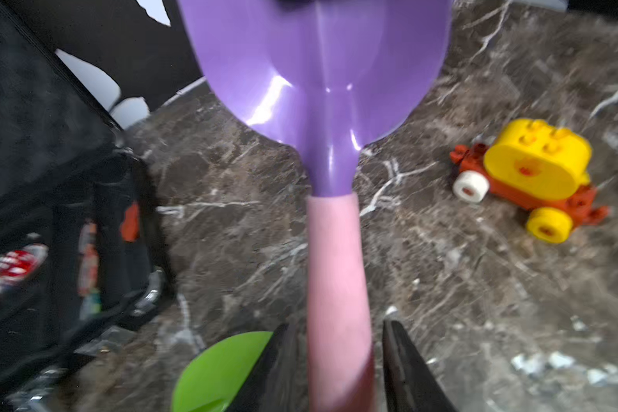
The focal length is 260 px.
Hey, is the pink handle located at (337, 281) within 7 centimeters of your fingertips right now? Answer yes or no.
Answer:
Yes
